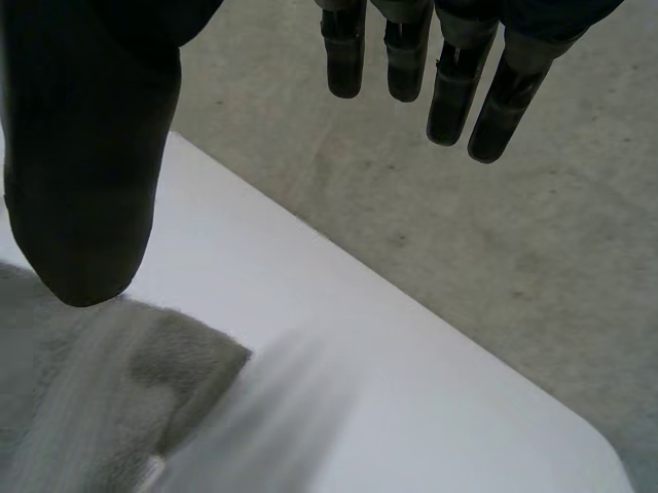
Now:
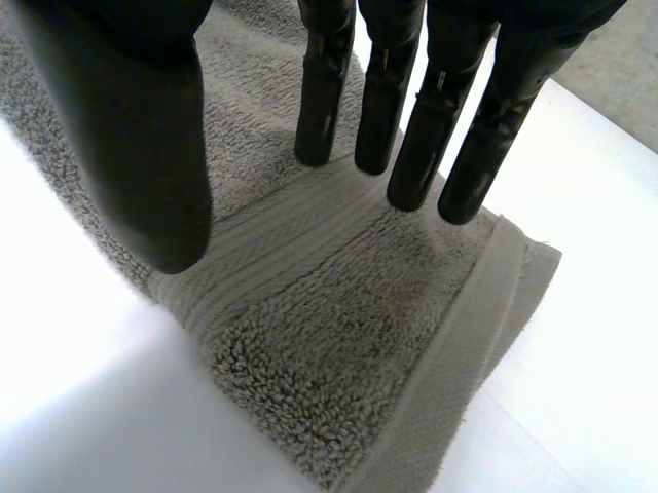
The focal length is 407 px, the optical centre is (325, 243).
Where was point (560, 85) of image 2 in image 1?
[383, 278]
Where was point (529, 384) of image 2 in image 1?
out of view
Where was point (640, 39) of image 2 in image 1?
[430, 249]
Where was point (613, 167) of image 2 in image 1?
[426, 362]
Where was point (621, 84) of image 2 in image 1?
[425, 279]
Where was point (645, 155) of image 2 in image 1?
[451, 337]
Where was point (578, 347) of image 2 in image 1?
out of view
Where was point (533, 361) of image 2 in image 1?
out of view
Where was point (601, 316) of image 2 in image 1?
out of view
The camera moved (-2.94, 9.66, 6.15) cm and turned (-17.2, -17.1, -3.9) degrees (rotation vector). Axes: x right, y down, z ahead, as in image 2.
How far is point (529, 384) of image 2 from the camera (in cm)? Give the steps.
In image 1: out of view, so can't triangulate
Depth ≈ 19.8 cm
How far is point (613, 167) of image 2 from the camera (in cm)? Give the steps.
In image 1: (426, 362)
Lens distortion: small
With the camera's turn undone = (426, 362) rotated by (17.2, 17.1, 3.9) degrees = (557, 254)
Disparity in y = 254 - 167 = 87 px
Pixels from centre = 254 - 243 = 11 px
Depth = (focal length × move down - pixels from centre × move ahead) / disparity = (407 × 9.66 - 11 × 6.15) / 87 = (3931.62 - 67.65) / 87 = 3863.97 / 87 = 44.4 cm
